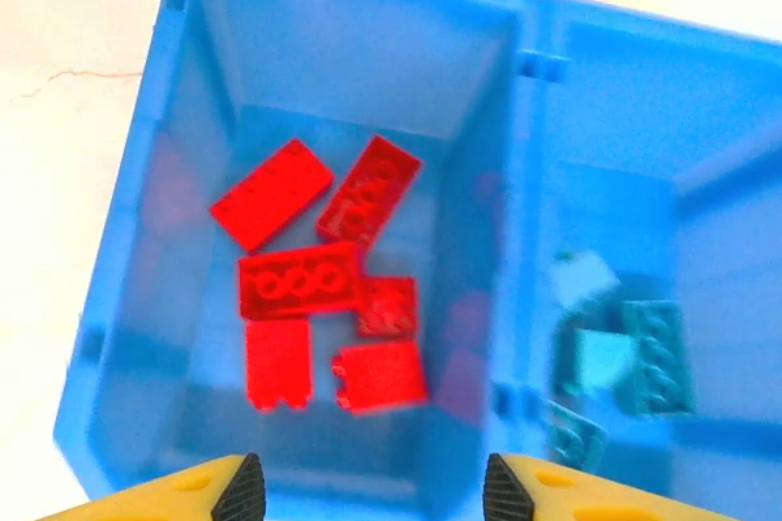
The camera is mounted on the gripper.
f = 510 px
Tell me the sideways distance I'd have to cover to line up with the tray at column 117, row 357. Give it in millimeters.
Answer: left: 89 millimeters
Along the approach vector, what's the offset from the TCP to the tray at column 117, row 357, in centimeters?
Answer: 8.2 centimeters
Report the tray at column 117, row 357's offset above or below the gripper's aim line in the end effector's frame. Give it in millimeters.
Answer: down: 27 millimeters
